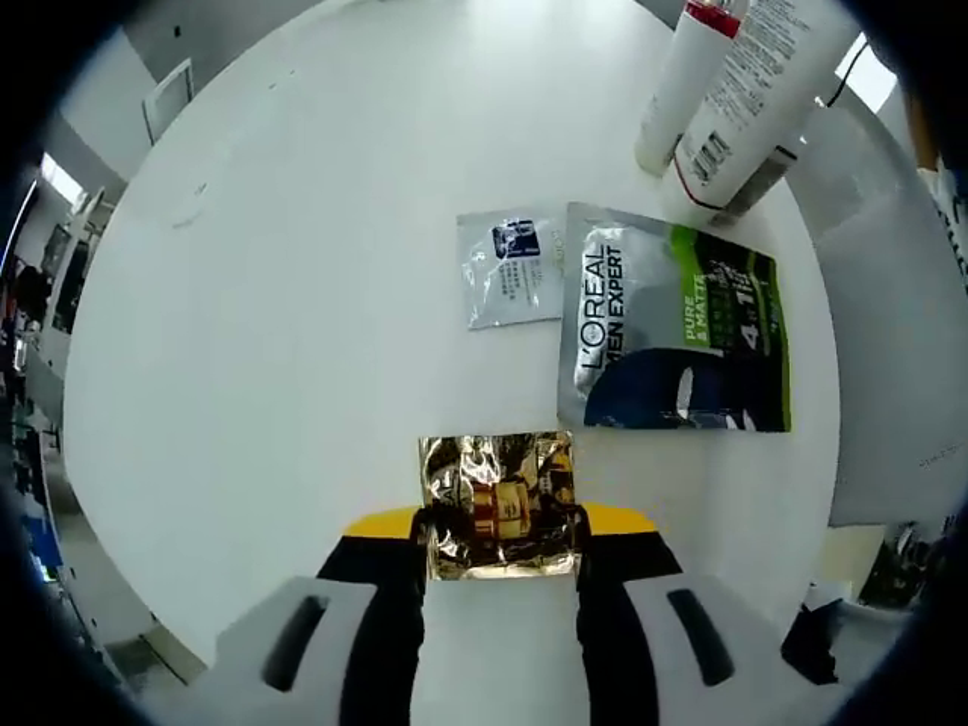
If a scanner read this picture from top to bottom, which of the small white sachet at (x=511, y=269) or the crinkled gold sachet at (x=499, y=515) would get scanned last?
the crinkled gold sachet
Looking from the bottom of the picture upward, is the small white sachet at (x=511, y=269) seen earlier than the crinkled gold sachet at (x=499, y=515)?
no
